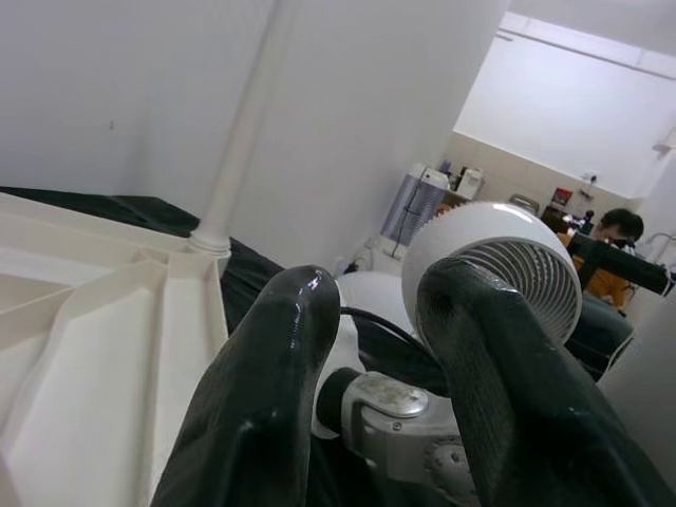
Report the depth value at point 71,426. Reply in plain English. The z-distance from the camera to point 71,426 is 232 millimeters.
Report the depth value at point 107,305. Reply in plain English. The z-distance from the camera to point 107,305 is 346 millimeters.
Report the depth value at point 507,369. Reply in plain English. The z-distance from the camera to point 507,369 is 63 millimeters.
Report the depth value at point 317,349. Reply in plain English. The z-distance from the camera to point 317,349 is 79 millimeters.
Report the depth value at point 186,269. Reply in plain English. The z-distance from the camera to point 186,269 is 444 millimeters.
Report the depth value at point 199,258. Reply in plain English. The z-distance from the camera to point 199,258 is 463 millimeters.
